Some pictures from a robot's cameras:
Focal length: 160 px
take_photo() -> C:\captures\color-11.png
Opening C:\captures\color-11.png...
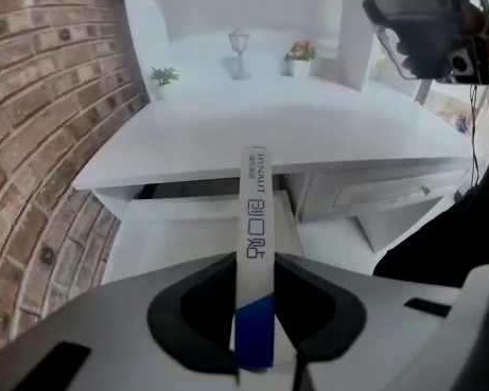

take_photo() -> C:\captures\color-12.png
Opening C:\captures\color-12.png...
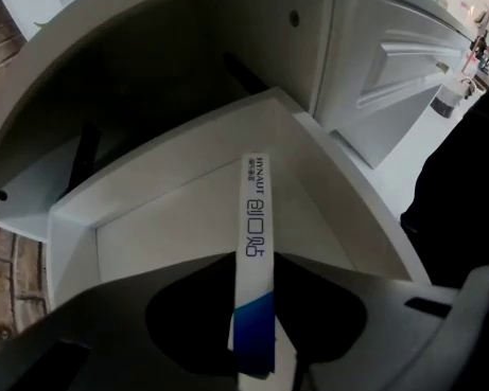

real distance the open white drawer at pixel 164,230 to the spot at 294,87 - 218 mm.
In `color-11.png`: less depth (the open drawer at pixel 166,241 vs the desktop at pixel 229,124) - The desktop.
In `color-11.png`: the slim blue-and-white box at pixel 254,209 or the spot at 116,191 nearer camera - The slim blue-and-white box at pixel 254,209.
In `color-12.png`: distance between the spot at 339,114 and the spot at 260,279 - 182 mm.
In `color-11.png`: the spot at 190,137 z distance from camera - 242 mm.
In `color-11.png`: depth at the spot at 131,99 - 470 mm.
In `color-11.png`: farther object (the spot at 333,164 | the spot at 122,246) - The spot at 122,246.
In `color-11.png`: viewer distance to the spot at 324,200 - 258 mm.
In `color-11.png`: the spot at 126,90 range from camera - 435 mm.
